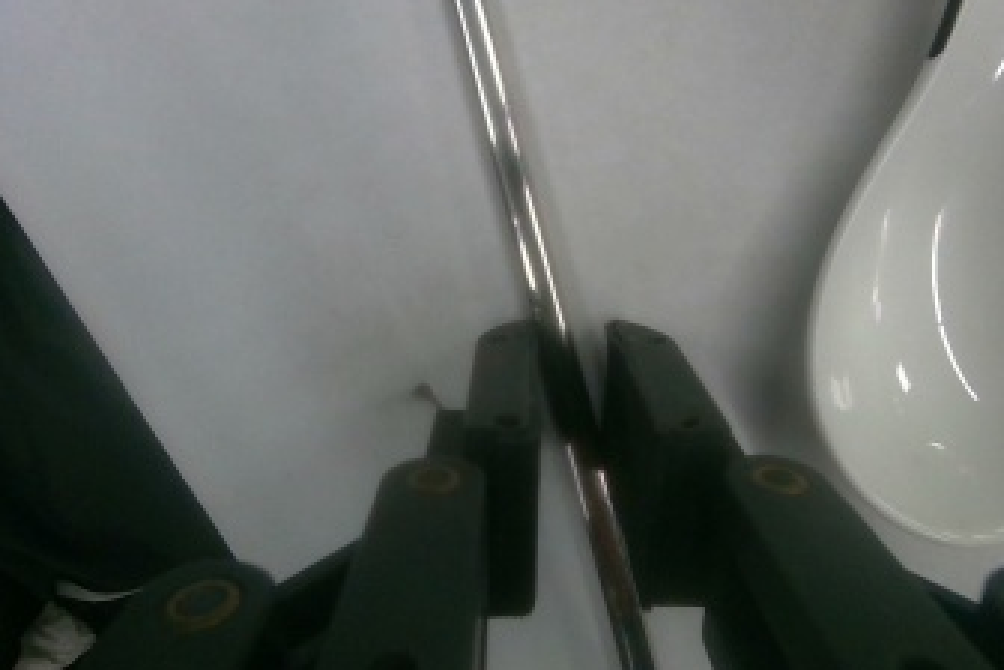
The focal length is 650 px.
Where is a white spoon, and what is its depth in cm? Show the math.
Location: (963, 342)
Edge pixels: (954, 25), (954, 542)
Apparent size = 542 − 25 = 517 px
Physical size ≈ 7.1 cm
Distance from the camera = focal length × physical size / apparent size = 650 × 7.1 / 517 = 8.9 cm
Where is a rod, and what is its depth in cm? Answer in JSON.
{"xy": [509, 163], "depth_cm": 10.3}
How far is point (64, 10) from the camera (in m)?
0.099
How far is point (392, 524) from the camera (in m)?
0.057
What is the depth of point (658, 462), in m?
0.066
